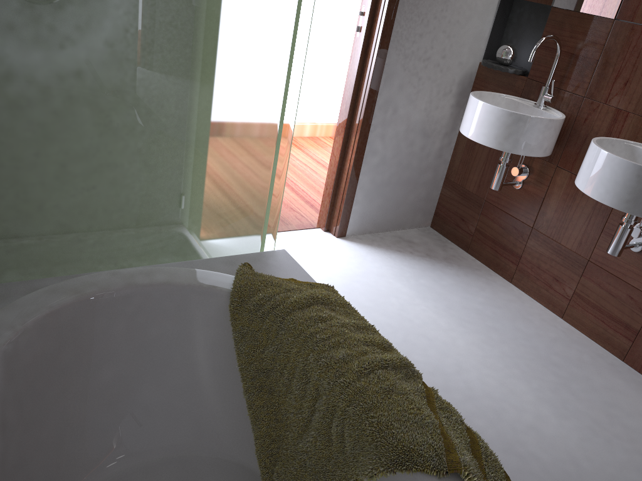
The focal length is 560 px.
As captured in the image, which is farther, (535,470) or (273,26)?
(535,470)

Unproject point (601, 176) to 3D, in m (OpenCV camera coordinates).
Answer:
(0.98, -0.22, 1.93)

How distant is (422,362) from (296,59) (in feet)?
4.01

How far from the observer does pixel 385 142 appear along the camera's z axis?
109 inches

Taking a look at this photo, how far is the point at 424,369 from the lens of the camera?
6.80ft

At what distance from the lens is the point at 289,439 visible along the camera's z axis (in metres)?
1.31

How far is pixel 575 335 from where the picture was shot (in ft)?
8.16

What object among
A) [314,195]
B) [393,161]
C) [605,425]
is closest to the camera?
[605,425]

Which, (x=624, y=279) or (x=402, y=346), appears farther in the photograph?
(x=624, y=279)

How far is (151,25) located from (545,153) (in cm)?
175

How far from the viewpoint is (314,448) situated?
122cm

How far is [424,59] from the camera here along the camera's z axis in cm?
265

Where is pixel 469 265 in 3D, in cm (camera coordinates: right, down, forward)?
(78, 13, 291)

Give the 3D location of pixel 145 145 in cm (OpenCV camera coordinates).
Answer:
(-43, -23, 138)

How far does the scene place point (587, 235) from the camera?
8.00ft

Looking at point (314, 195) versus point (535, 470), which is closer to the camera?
point (535, 470)

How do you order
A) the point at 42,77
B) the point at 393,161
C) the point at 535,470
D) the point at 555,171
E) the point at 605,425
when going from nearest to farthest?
the point at 42,77
the point at 535,470
the point at 605,425
the point at 555,171
the point at 393,161

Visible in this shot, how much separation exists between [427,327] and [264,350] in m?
1.13

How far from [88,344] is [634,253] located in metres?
2.08

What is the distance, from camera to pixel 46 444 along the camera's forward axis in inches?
49.6

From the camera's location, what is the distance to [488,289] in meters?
2.72

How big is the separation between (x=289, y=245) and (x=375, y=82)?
88 cm

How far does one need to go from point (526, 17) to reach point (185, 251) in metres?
2.12
